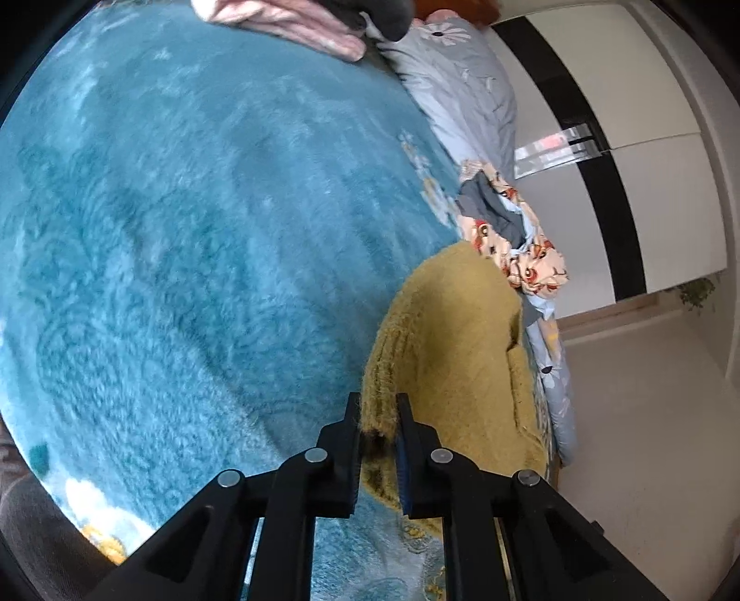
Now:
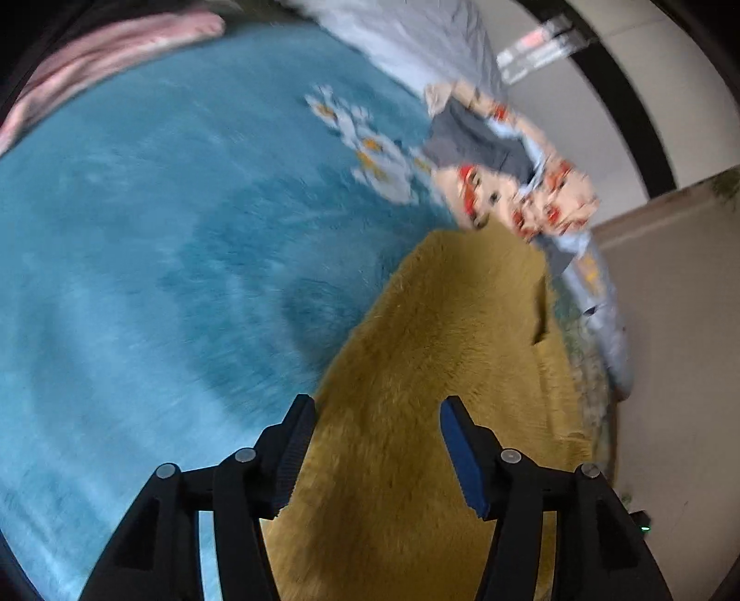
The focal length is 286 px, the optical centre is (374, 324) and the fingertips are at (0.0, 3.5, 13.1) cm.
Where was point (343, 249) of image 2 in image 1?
[417, 226]
